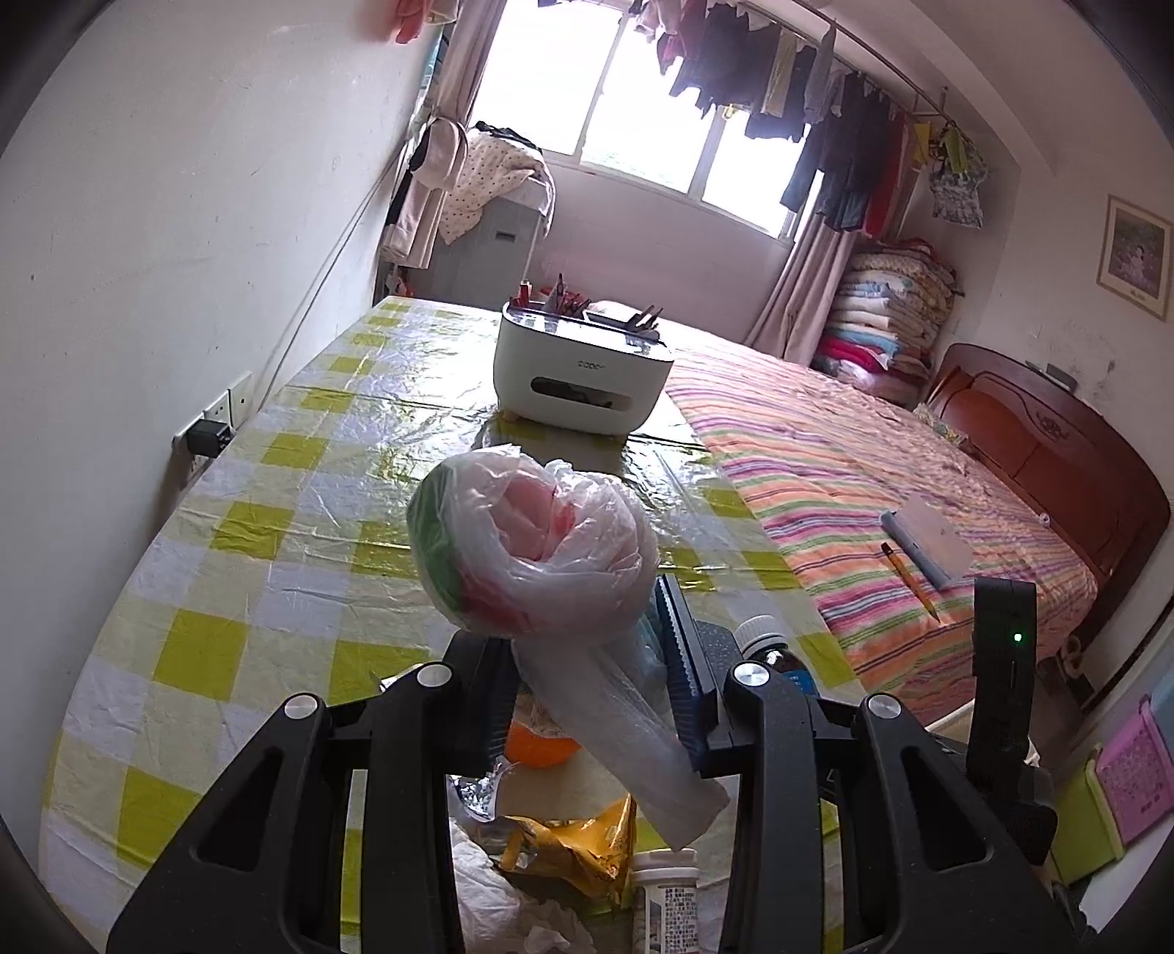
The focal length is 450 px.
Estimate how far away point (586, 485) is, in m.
0.094
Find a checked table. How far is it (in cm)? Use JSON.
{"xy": [243, 580], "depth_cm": 22.3}
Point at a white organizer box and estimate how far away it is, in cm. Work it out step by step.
Pixel: (580, 368)
Edges: (494, 353), (660, 396)
Apparent span = √((660 - 494)² + (396 - 353)²) = 171 px
True span ≈ 19.1 cm
Depth = focal length × true span / apparent span = 450 × 19.1 / 171 = 50.3 cm
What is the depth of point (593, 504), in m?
0.089
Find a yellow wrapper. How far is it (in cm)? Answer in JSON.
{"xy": [580, 845], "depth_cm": 13.1}
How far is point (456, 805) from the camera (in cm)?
16.2
